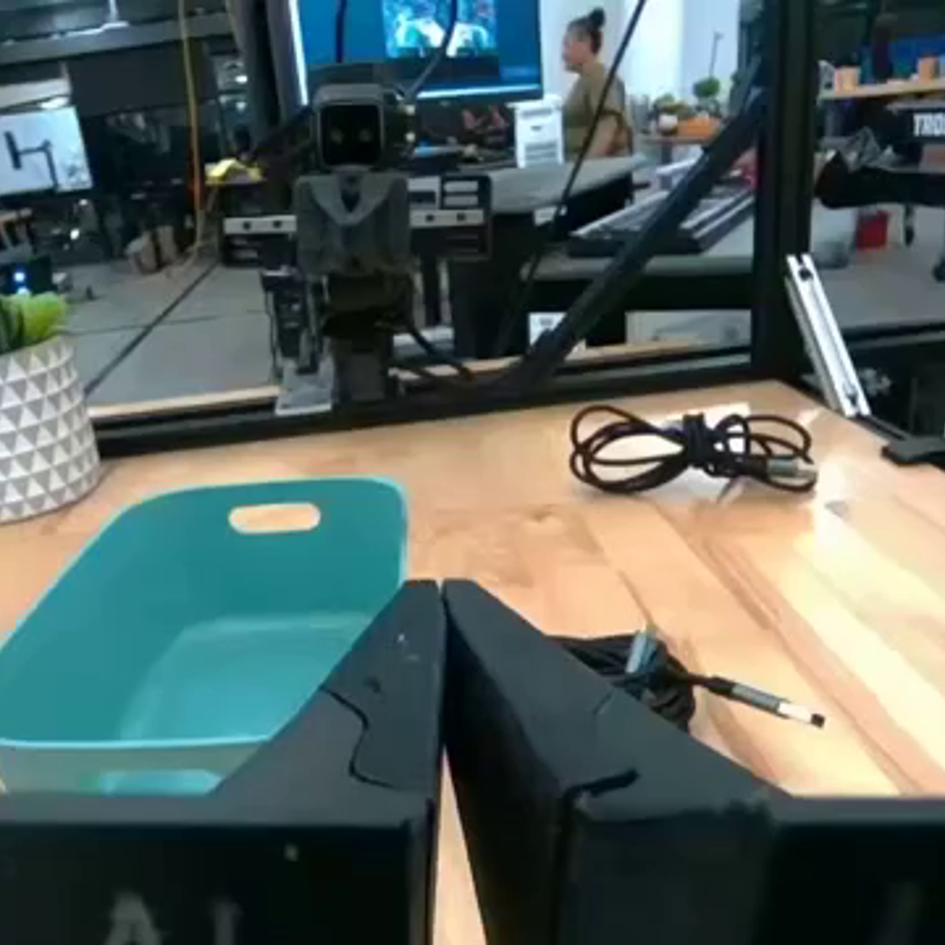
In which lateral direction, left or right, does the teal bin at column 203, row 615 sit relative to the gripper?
Left.
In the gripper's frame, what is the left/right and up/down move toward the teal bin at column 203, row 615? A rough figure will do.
4 inches to the left and 7 inches down.
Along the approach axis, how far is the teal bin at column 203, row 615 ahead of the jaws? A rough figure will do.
About 12 inches.
